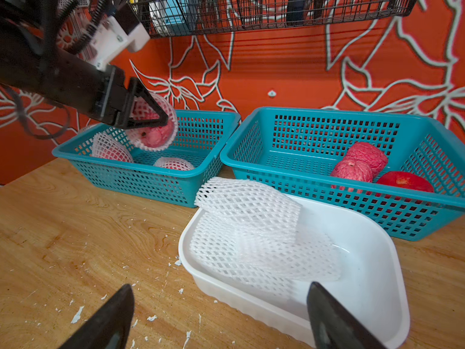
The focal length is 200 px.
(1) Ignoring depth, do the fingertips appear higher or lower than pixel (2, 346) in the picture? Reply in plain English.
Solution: In the picture, the fingertips appear higher than pixel (2, 346).
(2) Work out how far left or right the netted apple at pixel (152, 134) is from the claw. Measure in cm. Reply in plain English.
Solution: To line the gripper up with the netted apple at pixel (152, 134), it needs to move 12.0 cm to the left.
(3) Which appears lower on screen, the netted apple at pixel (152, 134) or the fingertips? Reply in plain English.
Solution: In the picture, the fingertips appear lower than the netted apple at pixel (152, 134).
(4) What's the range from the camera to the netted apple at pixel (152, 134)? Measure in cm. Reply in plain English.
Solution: The z-distance from the camera to the netted apple at pixel (152, 134) is 34.7 cm.
